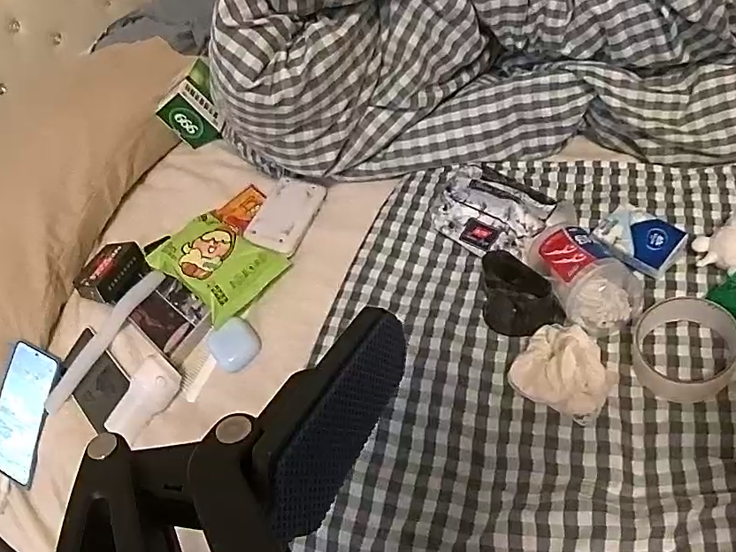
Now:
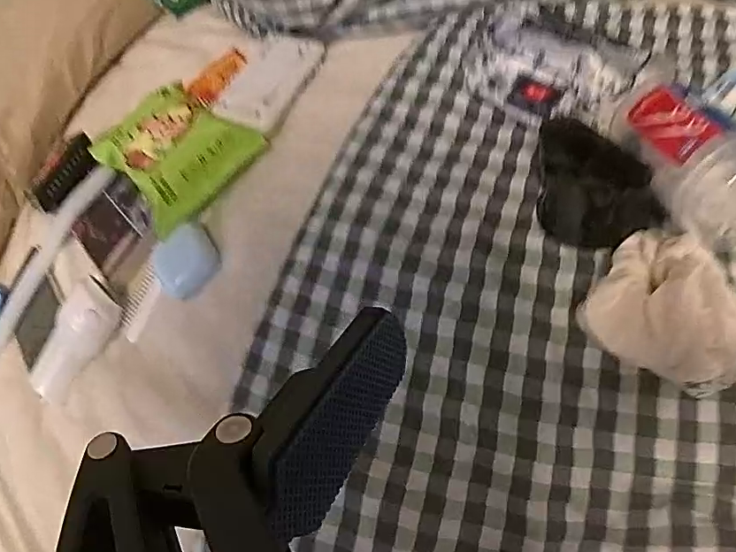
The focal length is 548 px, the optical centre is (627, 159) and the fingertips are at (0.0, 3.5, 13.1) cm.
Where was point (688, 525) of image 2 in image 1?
[575, 499]
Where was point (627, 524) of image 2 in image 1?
[539, 500]
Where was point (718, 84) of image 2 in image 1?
[605, 222]
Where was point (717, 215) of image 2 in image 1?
[595, 313]
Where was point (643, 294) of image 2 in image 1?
[545, 361]
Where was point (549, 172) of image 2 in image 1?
[490, 287]
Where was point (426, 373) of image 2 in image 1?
[414, 414]
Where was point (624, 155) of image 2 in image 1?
[537, 275]
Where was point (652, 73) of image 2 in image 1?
[557, 218]
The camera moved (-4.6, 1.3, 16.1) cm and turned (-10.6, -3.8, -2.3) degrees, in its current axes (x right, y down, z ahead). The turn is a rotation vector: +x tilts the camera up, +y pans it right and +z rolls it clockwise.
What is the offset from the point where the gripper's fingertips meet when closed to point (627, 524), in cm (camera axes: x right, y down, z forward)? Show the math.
Same point in image 1: (539, 500)
Lens distortion: too large to triangulate
Depth ≈ 19.4 cm
Right of the camera ≈ 0.0 cm
Down from the camera ≈ 15.4 cm
Offset = (right, down, depth) − fingertips = (0.0, 15.4, 19.4) − (0.0, 3.5, 13.1) = (0.0, 11.9, 6.3) cm
Between the fingers? no
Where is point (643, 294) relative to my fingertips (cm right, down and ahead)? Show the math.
Same point in image 1: (545, 361)
Lens distortion: too large to triangulate
Depth ≈ 23.8 cm
Right of the camera = (x − centre x) × depth ÷ focal length = (643 − 627) × 23.8 ÷ 548 = 0.7 cm
Down from the camera = (y − centre y) × depth ÷ focal length = (294 − 159) × 23.8 ÷ 548 = 5.9 cm
Offset = (right, down, depth) − fingertips = (0.7, 5.9, 23.8) − (0.0, 3.5, 13.1) = (0.7, 2.4, 10.7) cm
Between the fingers? no
